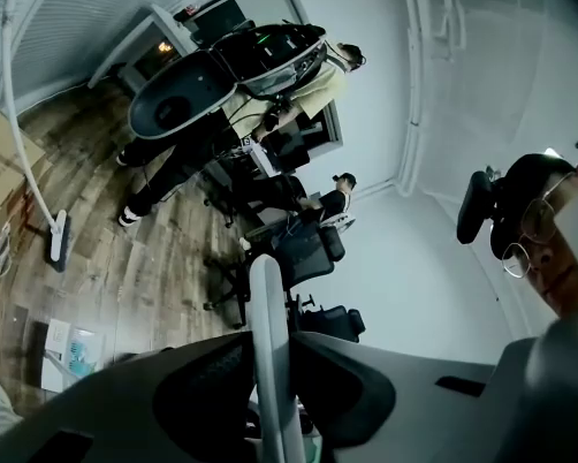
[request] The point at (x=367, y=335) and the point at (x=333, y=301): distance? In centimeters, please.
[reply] 80.3 cm or so.
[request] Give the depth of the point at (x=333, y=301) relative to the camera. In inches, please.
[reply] 111.0 in.
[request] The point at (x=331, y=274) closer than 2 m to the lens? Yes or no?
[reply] no
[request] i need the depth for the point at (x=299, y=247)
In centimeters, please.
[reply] I'd say 162.3 cm.
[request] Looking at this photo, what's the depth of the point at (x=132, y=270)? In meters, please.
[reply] Estimated at 0.741 m.
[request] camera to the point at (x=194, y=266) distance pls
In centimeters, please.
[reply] Roughly 124.6 cm.
